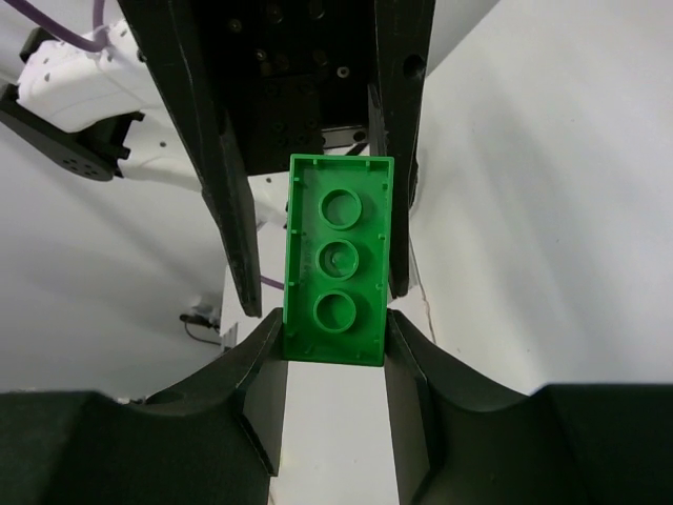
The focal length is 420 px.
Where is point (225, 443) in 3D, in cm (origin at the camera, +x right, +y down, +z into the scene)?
(-1.8, 2.9, 6.4)

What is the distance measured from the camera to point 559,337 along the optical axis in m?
0.361

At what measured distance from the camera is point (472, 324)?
1.442 feet

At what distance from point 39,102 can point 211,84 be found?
31.3 cm

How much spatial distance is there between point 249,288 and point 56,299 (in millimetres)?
1323

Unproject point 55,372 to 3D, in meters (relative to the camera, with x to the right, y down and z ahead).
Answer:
(-1.072, 0.428, 1.518)

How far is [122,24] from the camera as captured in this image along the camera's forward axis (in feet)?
0.998

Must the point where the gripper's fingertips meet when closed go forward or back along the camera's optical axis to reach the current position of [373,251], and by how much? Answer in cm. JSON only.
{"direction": "back", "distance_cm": 1.9}

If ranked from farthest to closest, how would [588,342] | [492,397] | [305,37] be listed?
1. [588,342]
2. [305,37]
3. [492,397]

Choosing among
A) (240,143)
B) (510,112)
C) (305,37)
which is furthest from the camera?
(510,112)

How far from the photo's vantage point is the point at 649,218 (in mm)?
335

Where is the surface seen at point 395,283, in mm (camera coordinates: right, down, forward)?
(19, 10, 156)

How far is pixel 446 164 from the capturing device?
0.558m

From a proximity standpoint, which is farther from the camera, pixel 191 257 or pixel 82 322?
pixel 82 322

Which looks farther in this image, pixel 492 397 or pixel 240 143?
pixel 240 143

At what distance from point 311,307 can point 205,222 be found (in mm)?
986

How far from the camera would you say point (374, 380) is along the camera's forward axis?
52.2 centimetres

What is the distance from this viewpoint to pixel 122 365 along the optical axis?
1556 millimetres

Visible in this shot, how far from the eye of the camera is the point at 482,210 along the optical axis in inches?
18.92

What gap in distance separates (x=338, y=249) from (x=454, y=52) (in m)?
0.615

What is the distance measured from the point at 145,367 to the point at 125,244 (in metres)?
0.727

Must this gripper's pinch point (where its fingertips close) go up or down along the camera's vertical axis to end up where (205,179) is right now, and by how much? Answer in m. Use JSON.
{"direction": "up", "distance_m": 0.049}

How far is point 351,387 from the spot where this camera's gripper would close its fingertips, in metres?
0.430

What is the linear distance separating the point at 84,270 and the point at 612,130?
1225 millimetres

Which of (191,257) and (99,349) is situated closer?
(191,257)

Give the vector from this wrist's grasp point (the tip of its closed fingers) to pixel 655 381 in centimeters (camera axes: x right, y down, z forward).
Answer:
(22.9, 6.8, 14.8)

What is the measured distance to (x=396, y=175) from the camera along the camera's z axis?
146 mm
